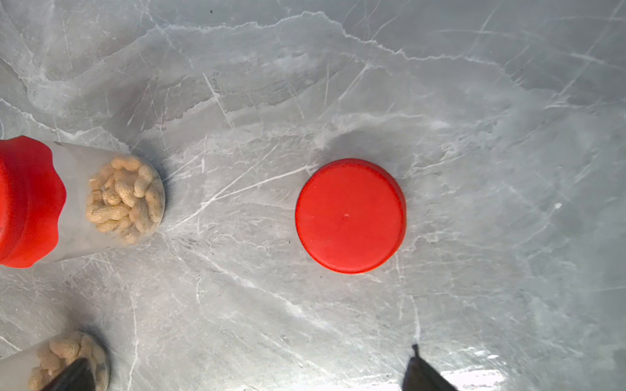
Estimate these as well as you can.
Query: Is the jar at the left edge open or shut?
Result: Shut
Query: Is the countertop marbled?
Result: Yes, the grey surface has pale marble-like veins.
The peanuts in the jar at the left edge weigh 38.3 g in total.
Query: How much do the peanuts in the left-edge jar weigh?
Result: They weigh 38.3 g in total.
Query: Does the camera see pixel x=141, y=237 at a greater distance than pixel x=621, y=120? Return a boolean.
Result: True
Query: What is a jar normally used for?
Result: Storing food or small items
